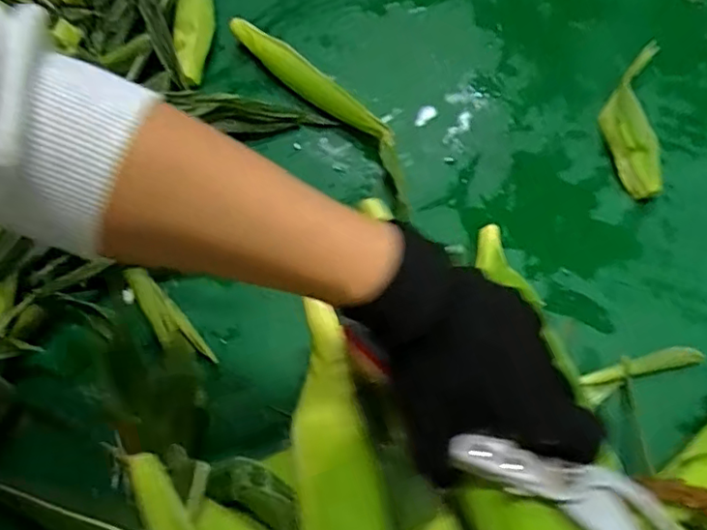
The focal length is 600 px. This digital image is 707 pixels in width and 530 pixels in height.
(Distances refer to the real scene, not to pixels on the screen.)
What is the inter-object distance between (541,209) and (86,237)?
403mm

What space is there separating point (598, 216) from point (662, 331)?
0.11m

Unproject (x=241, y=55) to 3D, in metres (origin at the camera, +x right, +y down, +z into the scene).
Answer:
(-0.120, -0.225, 0.641)

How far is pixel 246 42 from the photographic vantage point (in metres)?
0.62

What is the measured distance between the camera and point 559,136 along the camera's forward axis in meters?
0.57

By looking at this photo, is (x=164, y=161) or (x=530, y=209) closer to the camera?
(x=164, y=161)

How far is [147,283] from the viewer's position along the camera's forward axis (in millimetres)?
511

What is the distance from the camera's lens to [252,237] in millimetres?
246

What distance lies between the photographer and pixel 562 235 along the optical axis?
0.53 metres

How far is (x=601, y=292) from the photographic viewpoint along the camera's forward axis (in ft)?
1.66

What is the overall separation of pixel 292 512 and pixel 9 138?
28.8cm

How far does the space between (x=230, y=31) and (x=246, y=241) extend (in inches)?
17.70

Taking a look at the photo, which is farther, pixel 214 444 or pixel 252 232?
pixel 214 444

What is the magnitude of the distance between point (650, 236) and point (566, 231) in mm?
73

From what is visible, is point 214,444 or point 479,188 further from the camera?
point 479,188

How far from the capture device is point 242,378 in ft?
1.63

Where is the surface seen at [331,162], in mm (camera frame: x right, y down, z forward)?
(-22, -100, 584)

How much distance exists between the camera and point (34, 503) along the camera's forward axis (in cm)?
43.1

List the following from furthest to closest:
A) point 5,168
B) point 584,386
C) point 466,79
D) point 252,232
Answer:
point 466,79, point 584,386, point 252,232, point 5,168

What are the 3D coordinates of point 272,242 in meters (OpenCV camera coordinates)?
(-0.034, -0.010, 0.250)

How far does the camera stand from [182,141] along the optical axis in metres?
0.24

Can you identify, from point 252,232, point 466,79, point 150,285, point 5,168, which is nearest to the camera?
point 5,168

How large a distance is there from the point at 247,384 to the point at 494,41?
43.2 cm
